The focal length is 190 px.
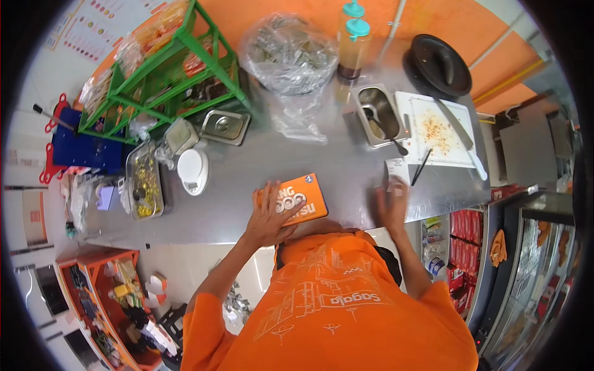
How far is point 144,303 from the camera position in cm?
141.6

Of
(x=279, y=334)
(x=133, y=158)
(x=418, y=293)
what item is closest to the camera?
(x=279, y=334)

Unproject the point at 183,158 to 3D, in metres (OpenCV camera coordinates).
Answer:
(-0.377, -0.112, 0.550)

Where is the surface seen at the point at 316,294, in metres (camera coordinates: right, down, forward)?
(0.029, 0.151, 0.254)

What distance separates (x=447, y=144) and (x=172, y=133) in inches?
37.03

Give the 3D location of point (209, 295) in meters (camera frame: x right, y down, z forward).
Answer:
(-0.176, 0.207, 0.314)

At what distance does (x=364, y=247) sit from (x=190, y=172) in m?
0.568

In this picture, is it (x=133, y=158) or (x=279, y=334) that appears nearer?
(x=279, y=334)

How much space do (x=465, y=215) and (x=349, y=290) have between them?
0.879 m

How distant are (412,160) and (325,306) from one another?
48.2 cm

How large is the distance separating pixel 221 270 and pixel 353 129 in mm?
576

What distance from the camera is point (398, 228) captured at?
429 mm

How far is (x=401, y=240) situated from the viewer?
42.2 centimetres

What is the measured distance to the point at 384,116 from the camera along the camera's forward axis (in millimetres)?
495

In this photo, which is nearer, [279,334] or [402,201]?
[279,334]

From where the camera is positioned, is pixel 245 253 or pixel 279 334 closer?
pixel 279 334

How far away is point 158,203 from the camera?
1.921 ft

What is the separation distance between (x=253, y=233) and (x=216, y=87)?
1.639ft

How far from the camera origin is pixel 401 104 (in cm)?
50.7

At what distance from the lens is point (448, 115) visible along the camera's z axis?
0.479 metres

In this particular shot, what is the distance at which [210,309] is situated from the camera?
28.9 centimetres

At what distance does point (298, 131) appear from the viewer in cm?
51.3

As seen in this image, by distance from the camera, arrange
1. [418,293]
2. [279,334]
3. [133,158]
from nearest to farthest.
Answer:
[279,334] < [418,293] < [133,158]
